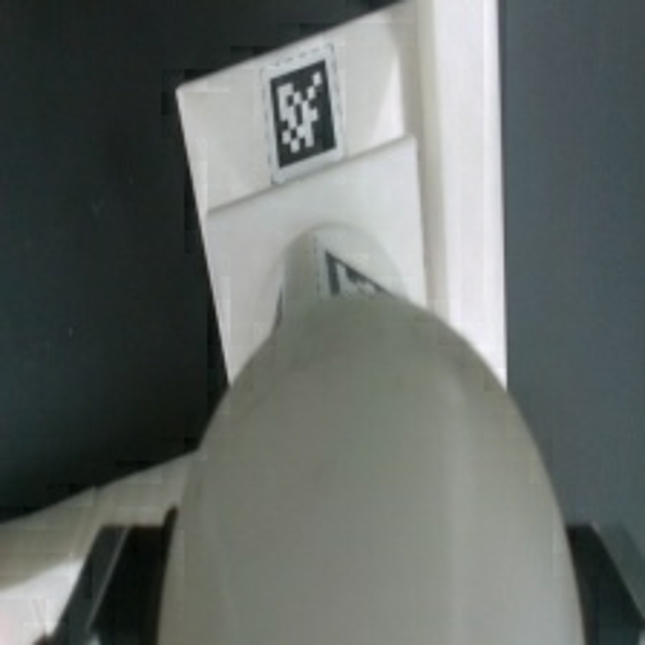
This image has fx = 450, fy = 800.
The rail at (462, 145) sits 6.0 inches from the camera.
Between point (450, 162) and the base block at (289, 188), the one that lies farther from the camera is point (450, 162).
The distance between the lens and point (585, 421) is 8.4 inches.
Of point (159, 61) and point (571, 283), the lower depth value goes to point (159, 61).
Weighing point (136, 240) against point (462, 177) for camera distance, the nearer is point (462, 177).
